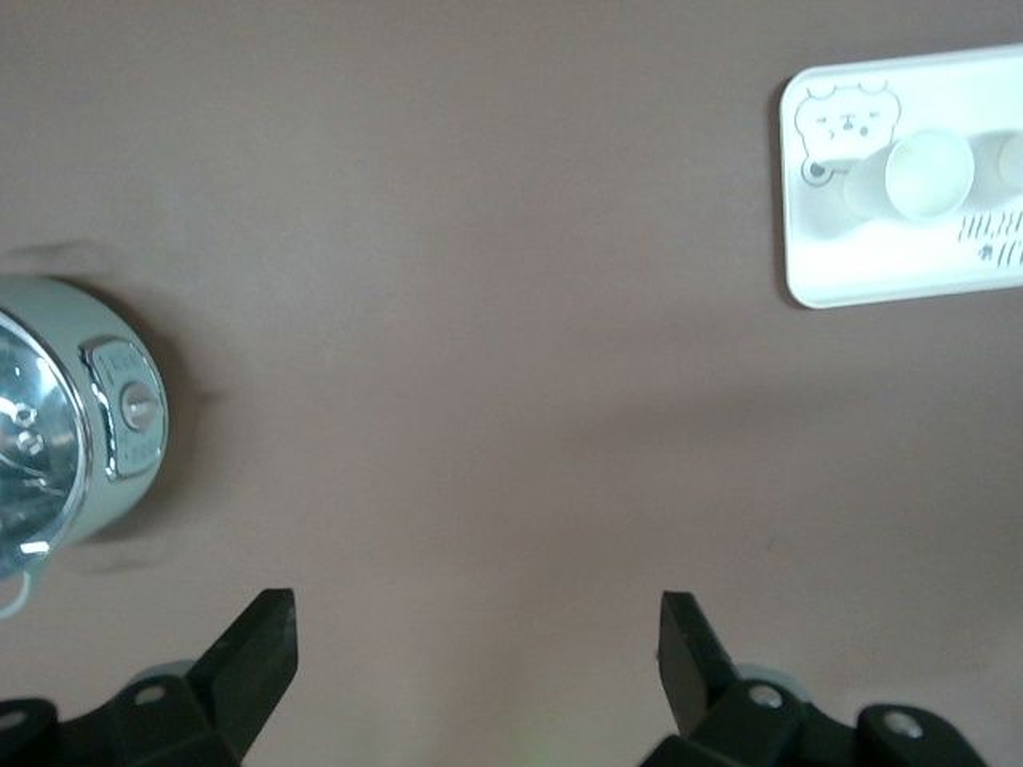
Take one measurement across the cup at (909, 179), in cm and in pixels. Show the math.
Real size ≈ 7.6 cm
Edge pixels: (897, 141), (924, 222)
Apparent size = √((924 - 897)² + (222 - 141)²) = 85 px
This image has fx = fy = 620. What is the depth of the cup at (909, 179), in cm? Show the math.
Distance = focal length · real size / apparent size = 620 · 7.6 / 85 = 55.4 cm
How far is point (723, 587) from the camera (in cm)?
65.8
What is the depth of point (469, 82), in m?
0.565
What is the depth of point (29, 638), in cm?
63.0
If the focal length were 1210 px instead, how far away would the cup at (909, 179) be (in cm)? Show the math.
Distance = focal length · real size / apparent size = 1210 · 7.6 / 85 = 108.2 cm
